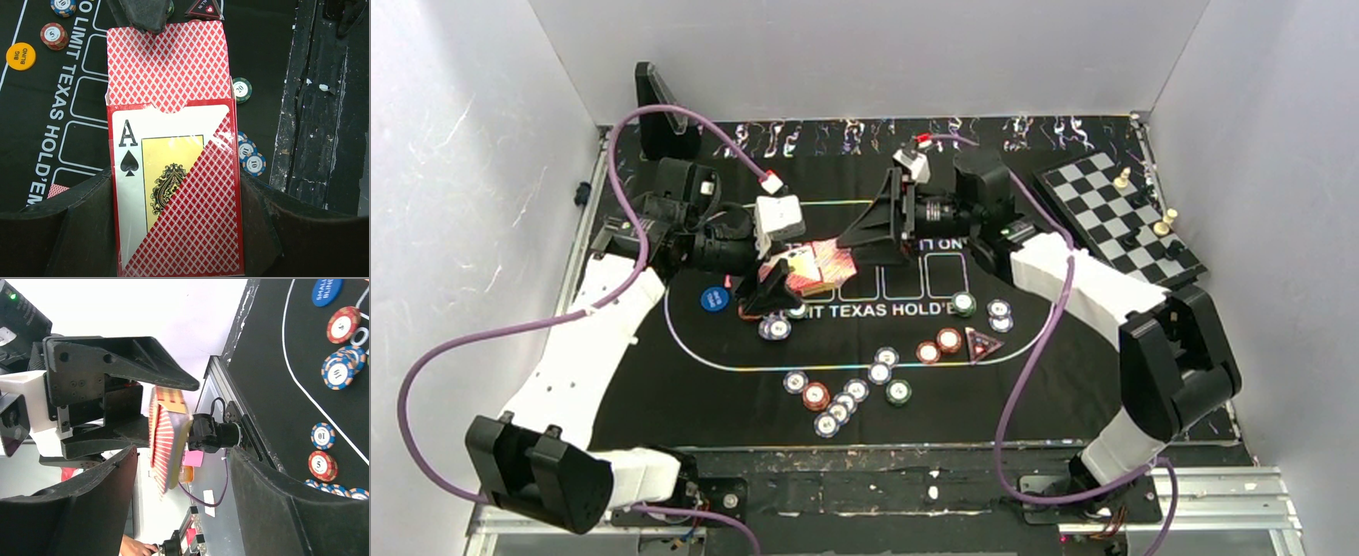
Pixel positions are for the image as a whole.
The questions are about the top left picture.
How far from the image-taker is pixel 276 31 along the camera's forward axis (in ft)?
1.327

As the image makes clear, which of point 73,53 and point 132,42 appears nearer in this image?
point 132,42

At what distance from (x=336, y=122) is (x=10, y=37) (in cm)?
58.7

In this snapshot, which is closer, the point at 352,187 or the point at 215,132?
the point at 215,132

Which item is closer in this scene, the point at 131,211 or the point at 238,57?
the point at 131,211

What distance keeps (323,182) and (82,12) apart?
512 millimetres

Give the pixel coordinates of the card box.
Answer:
[190,202]

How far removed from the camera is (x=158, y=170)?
0.361 feet

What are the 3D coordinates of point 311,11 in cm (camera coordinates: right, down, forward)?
(24.2, -23.9, 41.3)

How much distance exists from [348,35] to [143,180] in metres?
0.489

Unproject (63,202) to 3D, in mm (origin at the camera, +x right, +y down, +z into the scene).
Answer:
(-41, 22, 78)

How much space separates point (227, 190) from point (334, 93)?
39.6 cm

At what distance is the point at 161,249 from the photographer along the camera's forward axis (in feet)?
0.295

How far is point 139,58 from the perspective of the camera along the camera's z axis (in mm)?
115

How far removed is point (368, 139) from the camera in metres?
0.389

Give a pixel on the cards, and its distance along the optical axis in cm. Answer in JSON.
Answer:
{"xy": [167, 63], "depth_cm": 11.5}

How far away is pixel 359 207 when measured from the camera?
1.233 feet

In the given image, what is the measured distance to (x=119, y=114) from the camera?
0.111 metres

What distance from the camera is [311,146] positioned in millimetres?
388
